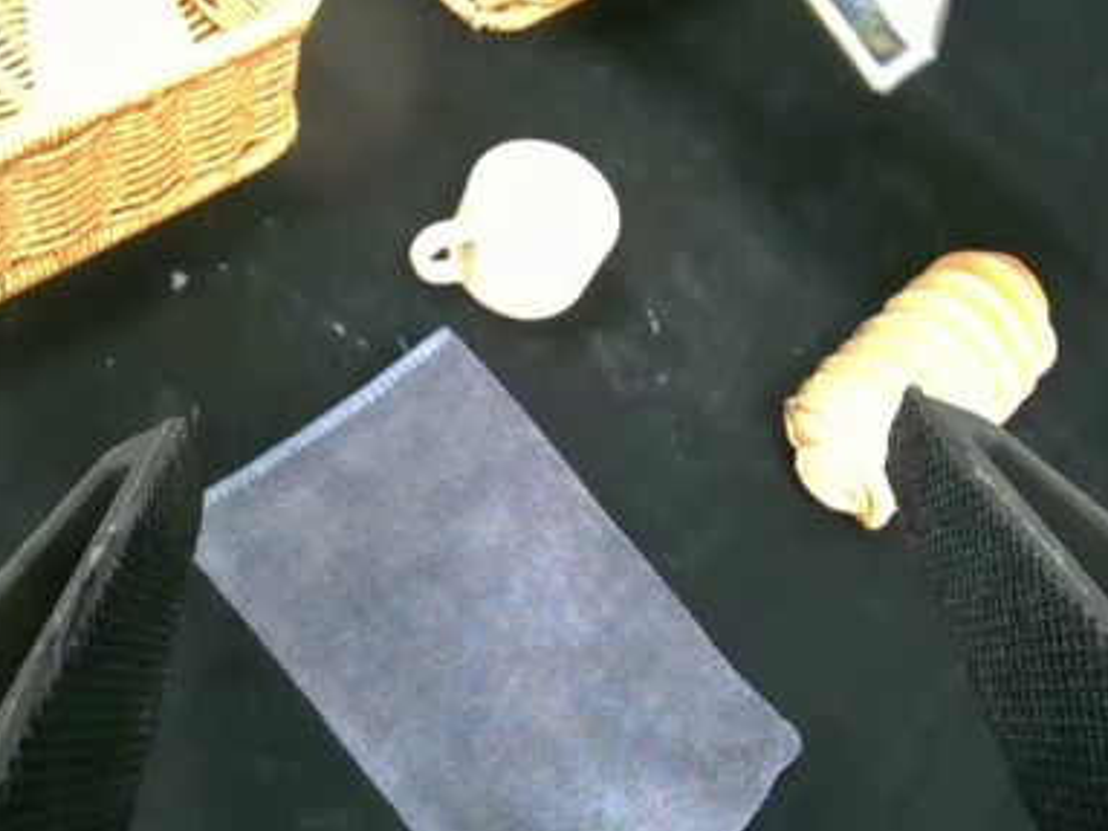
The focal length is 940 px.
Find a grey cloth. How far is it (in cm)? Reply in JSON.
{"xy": [533, 702], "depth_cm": 27.9}
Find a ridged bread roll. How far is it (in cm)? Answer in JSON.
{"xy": [959, 340], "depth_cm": 35.3}
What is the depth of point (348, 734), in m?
0.268
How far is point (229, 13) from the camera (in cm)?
32.8
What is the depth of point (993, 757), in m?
0.323
